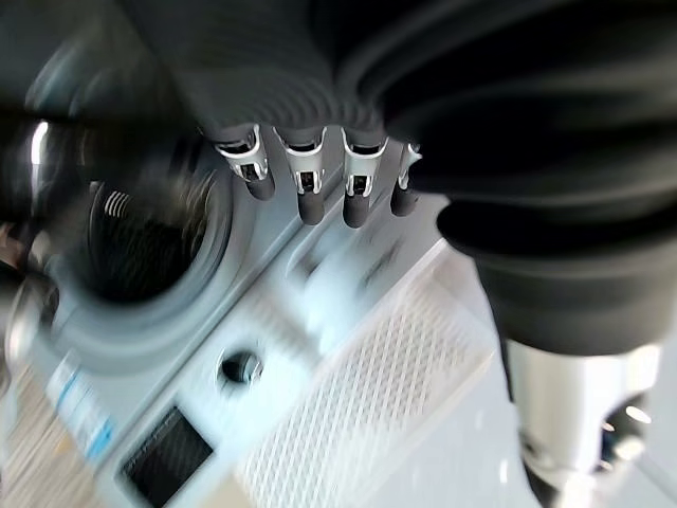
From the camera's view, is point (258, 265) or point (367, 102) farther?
point (258, 265)

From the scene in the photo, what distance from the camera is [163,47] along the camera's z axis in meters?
0.07

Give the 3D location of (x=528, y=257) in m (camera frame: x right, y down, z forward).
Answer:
(0.035, -0.003, 0.063)

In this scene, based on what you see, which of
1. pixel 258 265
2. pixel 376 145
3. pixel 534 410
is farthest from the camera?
pixel 258 265

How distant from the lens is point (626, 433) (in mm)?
73

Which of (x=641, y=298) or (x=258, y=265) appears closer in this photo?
(x=641, y=298)

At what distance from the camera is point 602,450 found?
7.6cm

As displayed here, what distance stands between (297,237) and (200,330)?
179 mm

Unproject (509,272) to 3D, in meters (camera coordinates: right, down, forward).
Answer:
(0.034, 0.000, 0.068)

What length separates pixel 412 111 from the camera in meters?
0.06

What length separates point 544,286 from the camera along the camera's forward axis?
0.215ft

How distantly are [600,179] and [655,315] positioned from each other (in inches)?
1.21

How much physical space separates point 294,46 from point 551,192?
0.06m

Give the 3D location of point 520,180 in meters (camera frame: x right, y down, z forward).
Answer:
(0.030, -0.016, 0.058)

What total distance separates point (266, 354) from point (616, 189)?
1.328 ft

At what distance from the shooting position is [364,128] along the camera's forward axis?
0.09m

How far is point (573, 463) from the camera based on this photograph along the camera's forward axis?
0.08m

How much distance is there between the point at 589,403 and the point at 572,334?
19 mm

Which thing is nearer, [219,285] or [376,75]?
[376,75]

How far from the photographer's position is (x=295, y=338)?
407 mm

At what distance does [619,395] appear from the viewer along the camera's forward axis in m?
0.07

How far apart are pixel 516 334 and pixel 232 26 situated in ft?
0.30

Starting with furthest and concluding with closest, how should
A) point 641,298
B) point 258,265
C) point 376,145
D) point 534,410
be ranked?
1. point 258,265
2. point 376,145
3. point 534,410
4. point 641,298
